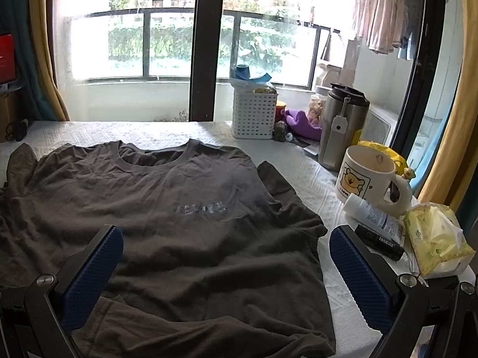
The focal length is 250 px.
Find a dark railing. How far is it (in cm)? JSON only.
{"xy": [328, 29], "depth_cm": 193.6}
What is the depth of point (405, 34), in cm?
98.8
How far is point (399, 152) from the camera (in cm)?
87.2
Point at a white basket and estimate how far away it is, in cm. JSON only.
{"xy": [254, 109], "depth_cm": 54.7}
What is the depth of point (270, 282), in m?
0.252
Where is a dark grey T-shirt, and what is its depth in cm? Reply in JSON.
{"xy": [216, 290], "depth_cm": 24.1}
